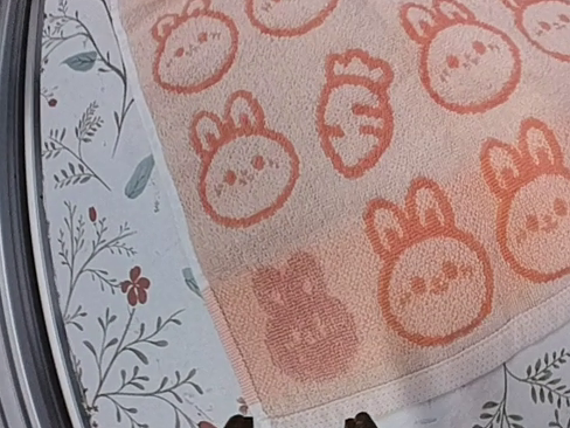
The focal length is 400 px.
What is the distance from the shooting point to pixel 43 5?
0.800 ft

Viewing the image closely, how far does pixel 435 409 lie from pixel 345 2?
0.200m

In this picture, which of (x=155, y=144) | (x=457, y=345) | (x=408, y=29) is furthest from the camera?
(x=155, y=144)

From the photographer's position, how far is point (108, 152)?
0.673ft

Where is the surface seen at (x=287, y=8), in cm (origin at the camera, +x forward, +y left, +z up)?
(19.1, -0.1, 10.8)

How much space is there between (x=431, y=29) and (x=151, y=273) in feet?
0.602

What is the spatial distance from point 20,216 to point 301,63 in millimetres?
205

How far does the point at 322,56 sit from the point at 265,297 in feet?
0.384

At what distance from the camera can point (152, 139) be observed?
199mm

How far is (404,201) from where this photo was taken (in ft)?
0.545

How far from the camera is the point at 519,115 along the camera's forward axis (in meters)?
0.158

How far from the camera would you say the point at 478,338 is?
0.494 ft

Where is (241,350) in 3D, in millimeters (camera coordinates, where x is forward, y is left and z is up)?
(174, 20, -62)

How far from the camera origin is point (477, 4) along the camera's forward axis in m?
0.169

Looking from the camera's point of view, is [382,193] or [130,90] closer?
[382,193]

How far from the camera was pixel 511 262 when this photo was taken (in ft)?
0.498

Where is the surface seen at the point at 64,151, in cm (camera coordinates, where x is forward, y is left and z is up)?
(21.4, 13.3, 3.8)

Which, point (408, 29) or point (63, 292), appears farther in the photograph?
point (63, 292)

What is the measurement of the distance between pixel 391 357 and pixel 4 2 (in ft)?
1.324

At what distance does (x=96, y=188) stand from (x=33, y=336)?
108 mm

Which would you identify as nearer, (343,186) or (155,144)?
(343,186)

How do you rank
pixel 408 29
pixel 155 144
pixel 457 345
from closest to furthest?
pixel 457 345 → pixel 408 29 → pixel 155 144

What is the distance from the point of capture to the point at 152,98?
0.664 feet
